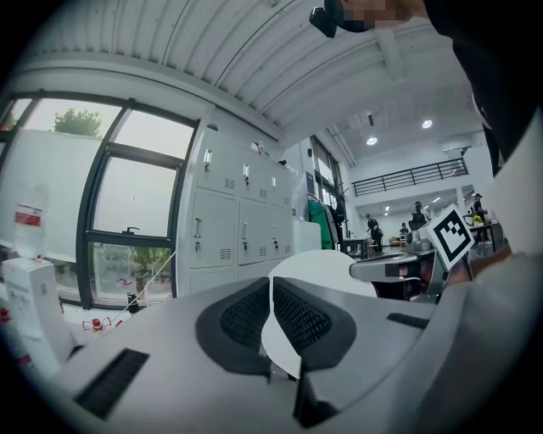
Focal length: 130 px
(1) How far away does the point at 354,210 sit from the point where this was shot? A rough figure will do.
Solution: 607 cm.
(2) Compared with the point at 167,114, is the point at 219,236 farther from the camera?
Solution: No.
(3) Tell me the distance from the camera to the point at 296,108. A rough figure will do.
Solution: 166 cm.
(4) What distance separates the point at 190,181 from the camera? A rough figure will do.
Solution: 69 cm.
